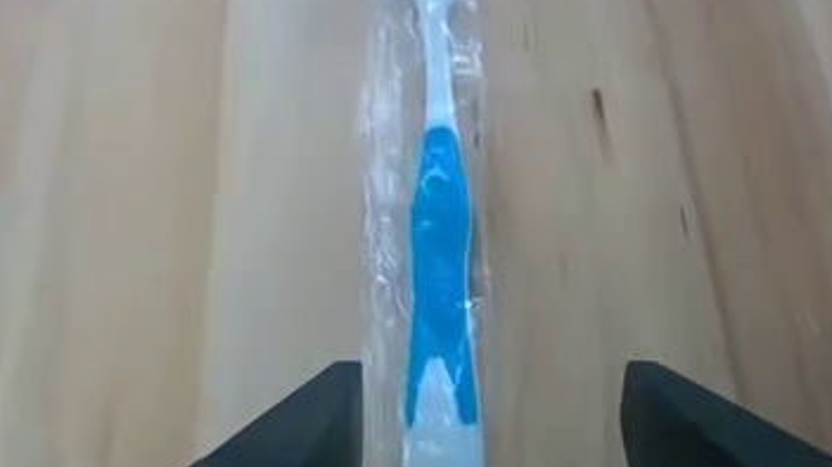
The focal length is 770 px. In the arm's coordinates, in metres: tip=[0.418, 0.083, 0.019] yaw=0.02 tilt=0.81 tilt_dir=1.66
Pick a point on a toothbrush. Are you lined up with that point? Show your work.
Toothbrush: pixel (444, 430)
Where the gripper would land, going straight down: (506, 431)
Offset right in the image ~ -0.011 m
Offset up in the image ~ 0.000 m
Image right, in the arm's axes = (cos(yaw), sin(yaw)) = (cos(0.02), sin(0.02)) = (1.000, 0.020)
Image up, in the arm's axes = (-sin(yaw), cos(yaw)) = (-0.020, 1.000)
Move = offset right * image right + offset up * image up = -0.011 * (1.000, 0.020) + 0.000 * (-0.020, 1.000) = (-0.011, 0.000) m
Goal = tip + move = (0.418, 0.083) + (-0.011, 0.000) = (0.407, 0.083) m
Length of the move = sqrt((-0.011)**2 + 0.000**2) = 0.011 m
Lined up (within 0.02 m)? 0.011 < 0.02, so yes
